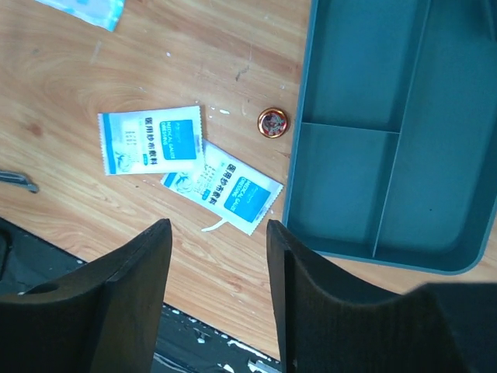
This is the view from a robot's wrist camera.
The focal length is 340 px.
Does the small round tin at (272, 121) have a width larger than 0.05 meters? No
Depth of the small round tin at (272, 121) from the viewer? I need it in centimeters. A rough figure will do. 28 centimeters
